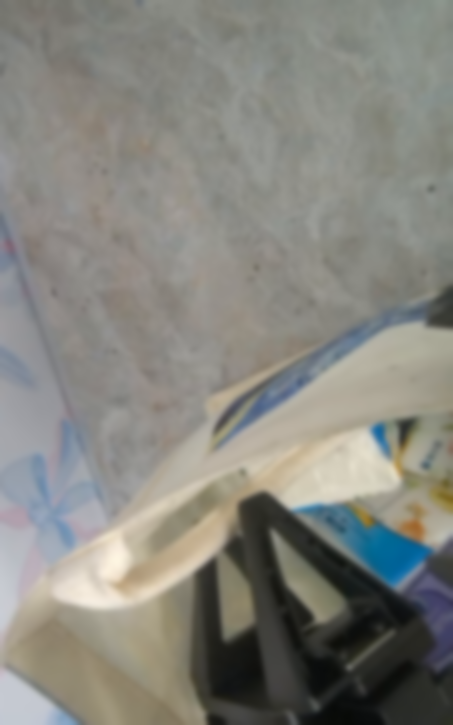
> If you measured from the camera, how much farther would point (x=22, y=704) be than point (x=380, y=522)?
In this image, point (x=22, y=704) is behind point (x=380, y=522) by roughly 11.7 centimetres.
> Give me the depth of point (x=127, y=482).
The estimated depth of point (x=127, y=482) from the camera is 52.8 centimetres.
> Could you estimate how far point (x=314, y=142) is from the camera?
The camera's distance to point (x=314, y=142) comes out to 36.1 centimetres.
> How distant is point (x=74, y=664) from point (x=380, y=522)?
Point (x=74, y=664) lies at a distance from point (x=380, y=522) of about 20.9 centimetres.
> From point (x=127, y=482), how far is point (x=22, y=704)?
The direct distance between point (x=127, y=482) and point (x=22, y=704) works out to 26.9 centimetres.
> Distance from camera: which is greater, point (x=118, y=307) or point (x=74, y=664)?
Measured from the camera, the farther of point (x=118, y=307) and point (x=74, y=664) is point (x=118, y=307).
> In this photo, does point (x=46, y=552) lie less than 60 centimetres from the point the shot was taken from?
Yes
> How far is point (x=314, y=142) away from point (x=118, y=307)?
Straight-line distance, point (x=314, y=142) to point (x=118, y=307): 22.1 centimetres.
